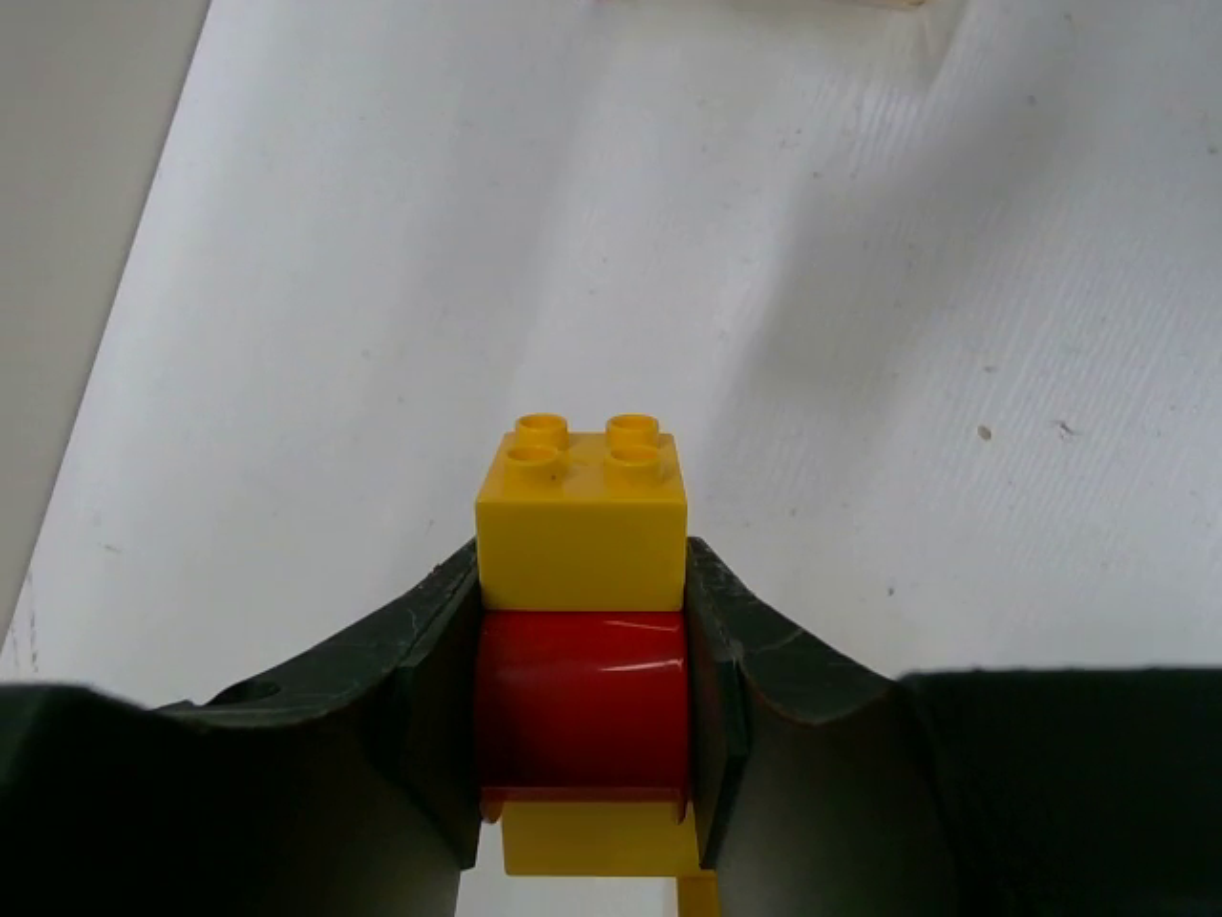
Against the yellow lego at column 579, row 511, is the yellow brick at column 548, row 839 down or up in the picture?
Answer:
Down.
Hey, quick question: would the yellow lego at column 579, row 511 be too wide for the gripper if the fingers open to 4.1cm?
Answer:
No.
